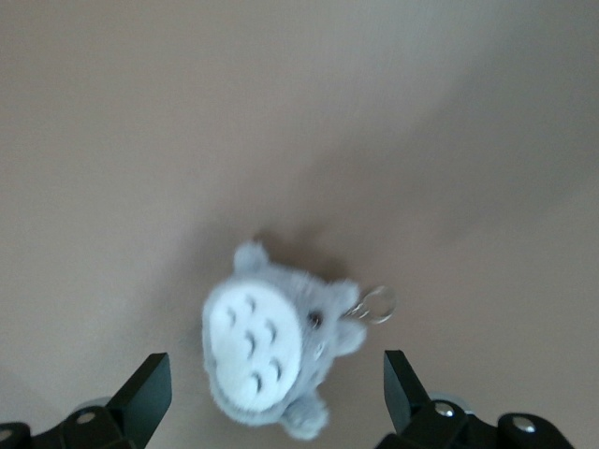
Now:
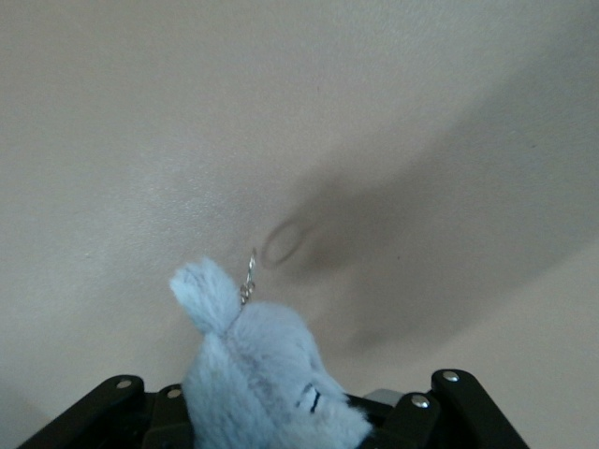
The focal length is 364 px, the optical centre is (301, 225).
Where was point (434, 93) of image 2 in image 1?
[418, 222]
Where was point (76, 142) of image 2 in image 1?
[175, 266]
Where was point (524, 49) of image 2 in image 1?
[469, 194]
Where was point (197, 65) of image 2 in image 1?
[262, 213]
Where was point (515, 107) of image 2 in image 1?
[469, 227]
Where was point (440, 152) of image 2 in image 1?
[426, 257]
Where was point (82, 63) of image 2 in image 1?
[183, 215]
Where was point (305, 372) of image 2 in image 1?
moved
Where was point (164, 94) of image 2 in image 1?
[239, 232]
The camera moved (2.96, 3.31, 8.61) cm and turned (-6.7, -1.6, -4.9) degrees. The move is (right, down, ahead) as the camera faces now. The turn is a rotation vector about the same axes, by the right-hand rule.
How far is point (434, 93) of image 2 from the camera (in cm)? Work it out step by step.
In image 1: (418, 222)
Lens distortion: small
With the camera's turn undone = (418, 222) rotated by (6.7, 1.6, 4.9) degrees = (432, 190)
Disparity in y = 190 − 93 = 97 px
Pixels from centre = 190 − 225 = -35 px
Depth = (focal length × move down − pixels from centre × move ahead) ÷ disparity = (364 × 3.31 − (-35) × 8.61) ÷ 97 = (1204.84 − (-301.35)) ÷ 97 = 1506.19 ÷ 97 = 15.5 cm
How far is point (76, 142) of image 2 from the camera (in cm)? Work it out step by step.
In image 1: (175, 266)
Lens distortion: small
With the camera's turn undone = (175, 266) rotated by (6.7, 1.6, 4.9) degrees = (186, 213)
Disparity in x = 186 − 76 = 110 px
Pixels from centre = 186 − 301 = -115 px
Depth = (focal length × move right − pixels from centre × move ahead) ÷ disparity = (364 × 2.96 − (-115) × 8.61) ÷ 110 = (1077.44 − (-990.15)) ÷ 110 = 2067.59 ÷ 110 = 18.8 cm
